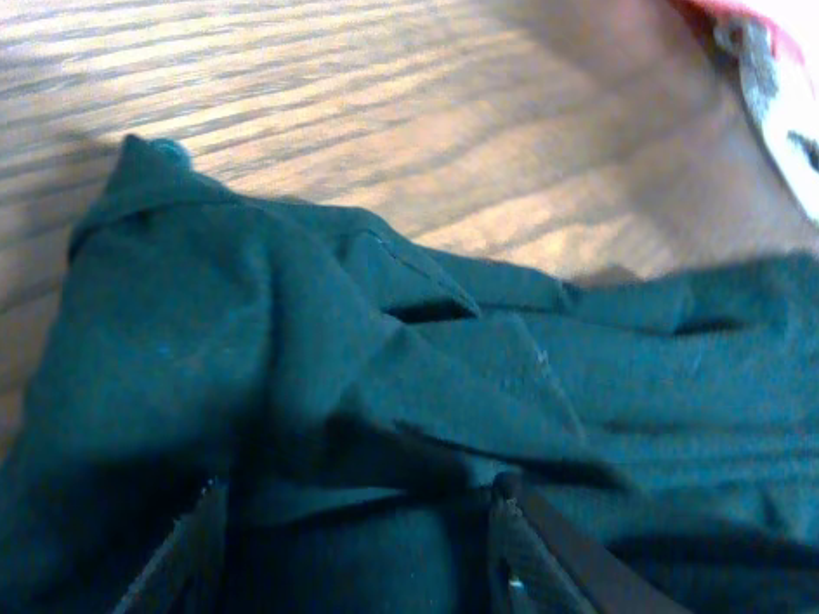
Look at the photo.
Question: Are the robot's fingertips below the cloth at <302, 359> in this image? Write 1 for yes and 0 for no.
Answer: 1

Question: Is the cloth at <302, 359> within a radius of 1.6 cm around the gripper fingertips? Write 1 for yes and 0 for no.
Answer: 0

